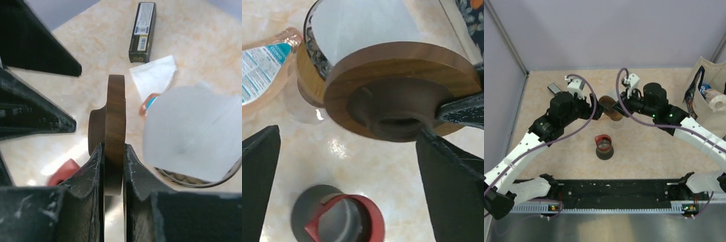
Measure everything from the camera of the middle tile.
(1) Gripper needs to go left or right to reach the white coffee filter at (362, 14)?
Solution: I'd say right.
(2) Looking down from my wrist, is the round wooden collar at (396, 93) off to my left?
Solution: no
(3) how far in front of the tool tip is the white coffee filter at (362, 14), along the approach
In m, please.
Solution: 0.155m or so.
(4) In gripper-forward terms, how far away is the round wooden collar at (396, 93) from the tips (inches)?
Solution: Around 0.8in forward.
